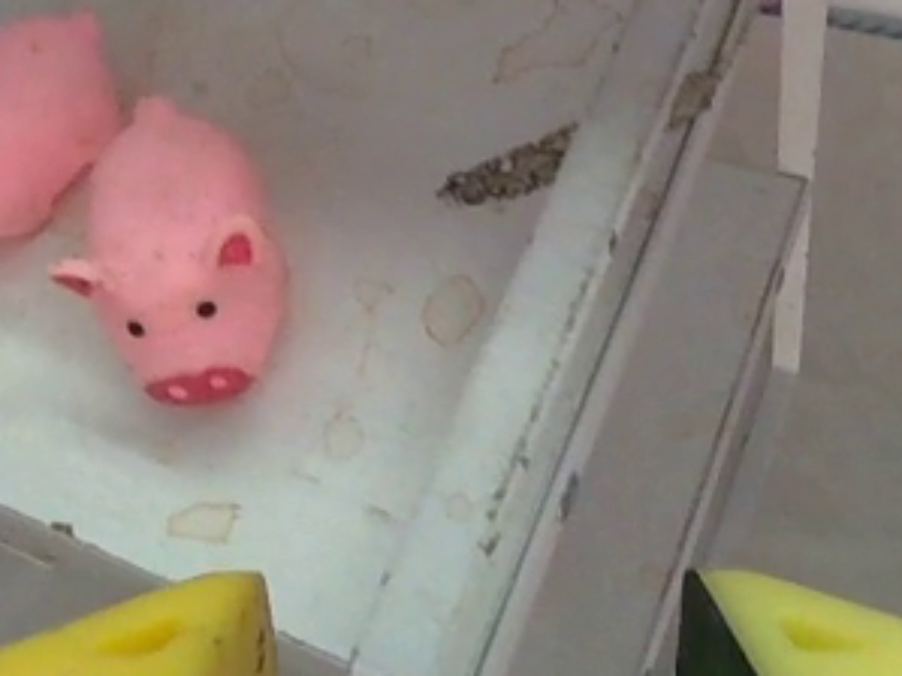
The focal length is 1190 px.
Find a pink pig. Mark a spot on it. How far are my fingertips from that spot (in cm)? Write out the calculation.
Where the fingertips would meet: pixel (475, 632), depth ≈ 9.3 cm
Pink pig: pixel (185, 273), depth ≈ 17.7 cm
Forward = object depth − fingertip depth = 17.7 − 9.3 = 8.4 cm
Right of the fingertips ≈ -4.2 cm
Down from the fingertips ≈ -2.2 cm
Distance = √(forward² + right² + down²) = √(8.4² + (-4.2)² + (-2.2)²) = 9.6 cm
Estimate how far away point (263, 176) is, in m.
0.215
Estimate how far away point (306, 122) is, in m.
0.220
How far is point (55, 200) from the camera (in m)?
0.220
